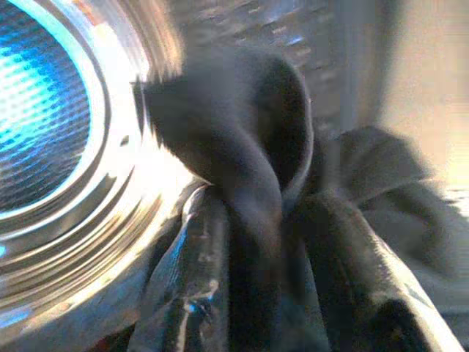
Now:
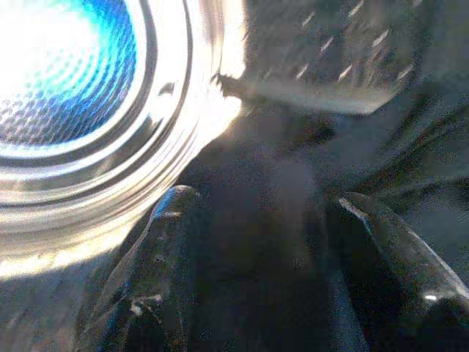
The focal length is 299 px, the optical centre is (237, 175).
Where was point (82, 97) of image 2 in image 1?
[37, 157]
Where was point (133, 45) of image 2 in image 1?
[87, 106]
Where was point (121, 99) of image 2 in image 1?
[78, 156]
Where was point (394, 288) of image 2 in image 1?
on the gripper
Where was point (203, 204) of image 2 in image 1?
on the gripper
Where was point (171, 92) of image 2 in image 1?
[125, 143]
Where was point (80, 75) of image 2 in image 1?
[35, 136]
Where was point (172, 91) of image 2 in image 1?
[126, 142]
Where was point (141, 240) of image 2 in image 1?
on the gripper
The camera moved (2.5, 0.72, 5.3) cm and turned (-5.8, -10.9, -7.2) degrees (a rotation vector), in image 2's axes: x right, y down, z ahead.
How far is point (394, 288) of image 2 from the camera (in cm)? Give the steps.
In image 1: it moves with the camera, so can't triangulate
Depth by eye: about 6.3 cm
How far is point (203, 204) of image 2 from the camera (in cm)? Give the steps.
In image 1: it moves with the camera, so can't triangulate
Depth by eye: about 9.1 cm
